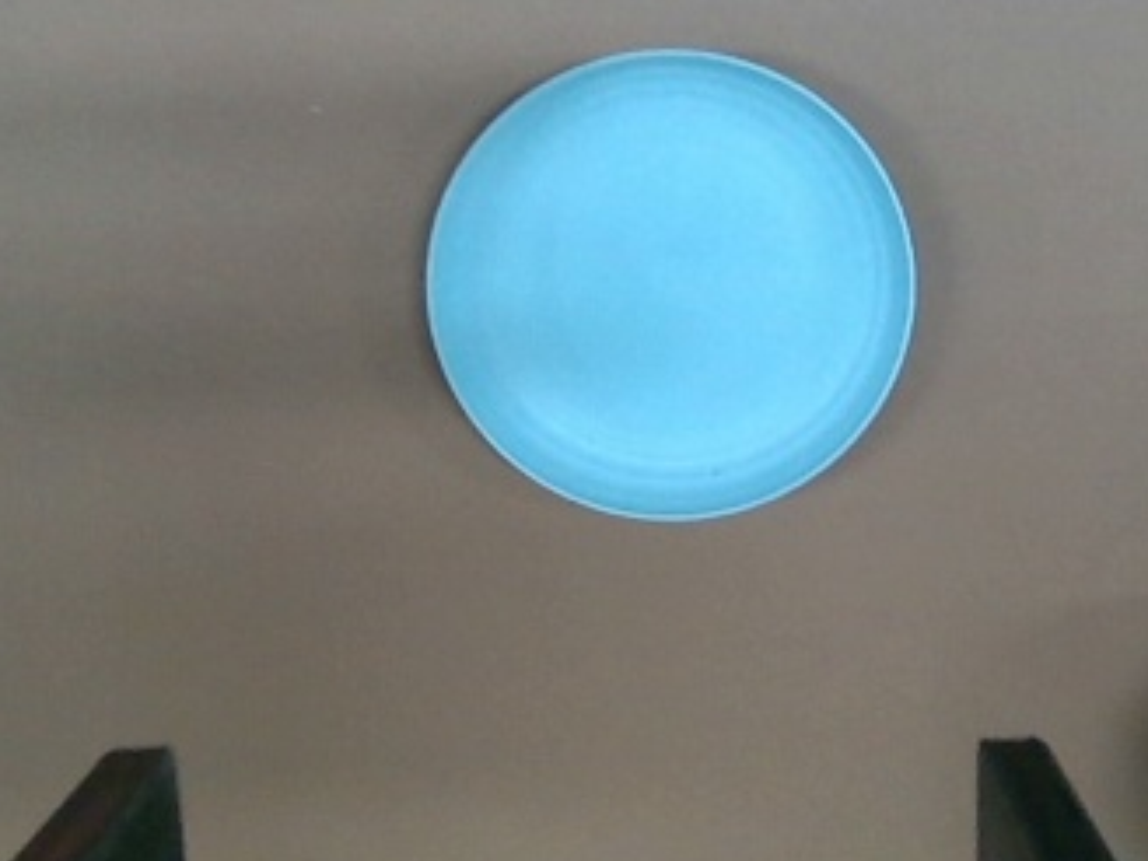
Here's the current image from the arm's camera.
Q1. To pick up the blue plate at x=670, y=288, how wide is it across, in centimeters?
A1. 20.3

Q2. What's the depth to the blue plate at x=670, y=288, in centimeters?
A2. 57.5

